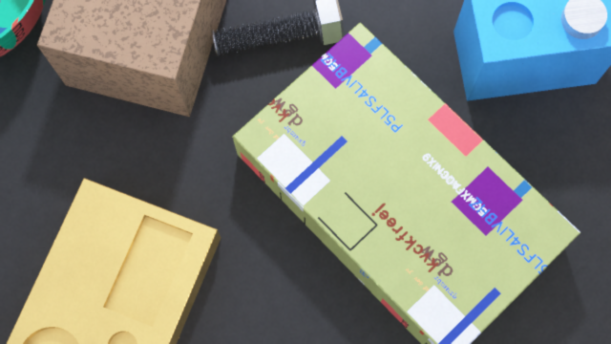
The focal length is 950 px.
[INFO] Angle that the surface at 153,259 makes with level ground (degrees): 0
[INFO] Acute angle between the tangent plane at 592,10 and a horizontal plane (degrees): 0
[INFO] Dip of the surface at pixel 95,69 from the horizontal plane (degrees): 90
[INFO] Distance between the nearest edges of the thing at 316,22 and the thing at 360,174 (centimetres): 0.6
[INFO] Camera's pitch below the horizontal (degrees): 75
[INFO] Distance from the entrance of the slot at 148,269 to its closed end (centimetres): 0.5
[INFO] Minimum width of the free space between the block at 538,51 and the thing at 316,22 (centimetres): 8.0
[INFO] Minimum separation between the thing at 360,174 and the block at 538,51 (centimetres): 2.7
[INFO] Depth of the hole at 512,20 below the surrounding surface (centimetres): 0.5
